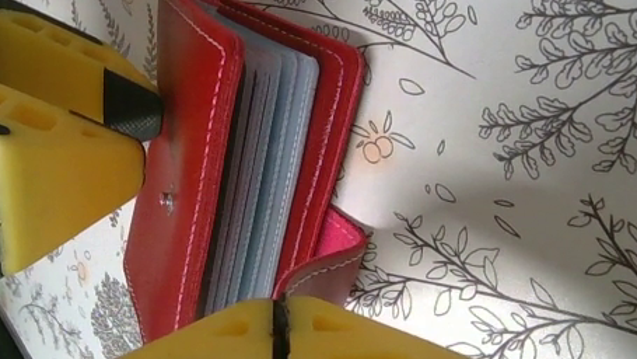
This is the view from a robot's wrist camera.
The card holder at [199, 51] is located 2.5in from the end effector's fingertips.
